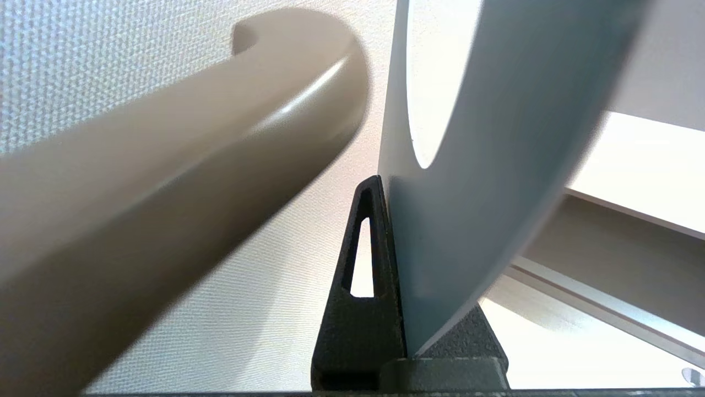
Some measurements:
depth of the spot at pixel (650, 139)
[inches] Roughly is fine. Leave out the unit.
39

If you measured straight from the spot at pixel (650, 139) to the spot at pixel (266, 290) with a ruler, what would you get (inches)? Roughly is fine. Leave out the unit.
48

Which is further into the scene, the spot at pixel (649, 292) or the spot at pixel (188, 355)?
spot at pixel (649, 292)

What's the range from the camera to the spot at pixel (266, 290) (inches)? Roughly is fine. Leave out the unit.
8

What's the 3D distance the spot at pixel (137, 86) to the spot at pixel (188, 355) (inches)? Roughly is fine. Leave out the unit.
5

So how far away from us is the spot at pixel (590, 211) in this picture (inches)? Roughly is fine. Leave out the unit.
49

